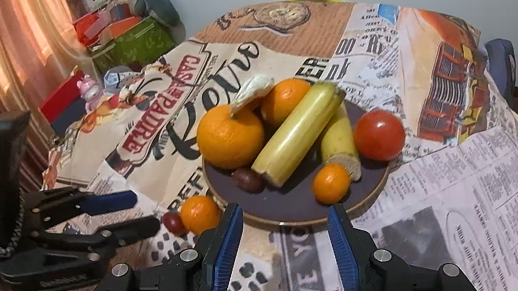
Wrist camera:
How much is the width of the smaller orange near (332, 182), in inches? Approximately 1.3 inches.
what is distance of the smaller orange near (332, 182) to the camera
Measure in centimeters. Approximately 18.6 centimeters.
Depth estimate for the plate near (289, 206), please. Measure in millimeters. Approximately 204 millimeters.
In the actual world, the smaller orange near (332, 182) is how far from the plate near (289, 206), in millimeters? Approximately 45 millimeters.
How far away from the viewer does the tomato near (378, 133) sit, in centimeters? Approximately 19.6 centimeters.
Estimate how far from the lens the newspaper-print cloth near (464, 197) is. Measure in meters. Approximately 0.178 meters.
